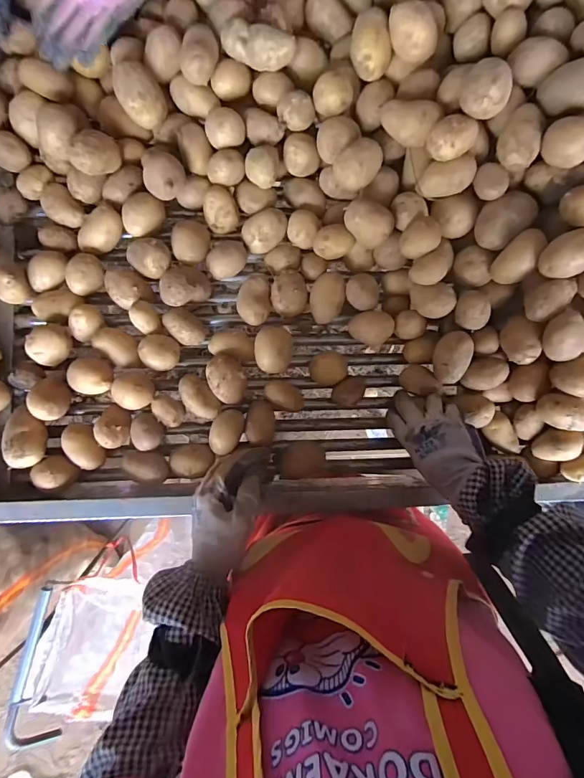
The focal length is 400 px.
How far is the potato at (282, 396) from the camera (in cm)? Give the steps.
Opposite edges: (266, 384), (303, 408)
Real size ≈ 6.2 cm
Size in pixels = √((303 − 266)² + (408 − 384)²) = 44 px
Depth = focal length × real size ÷ size in pixels = 400 × 6.2 ÷ 44 = 56.4 cm
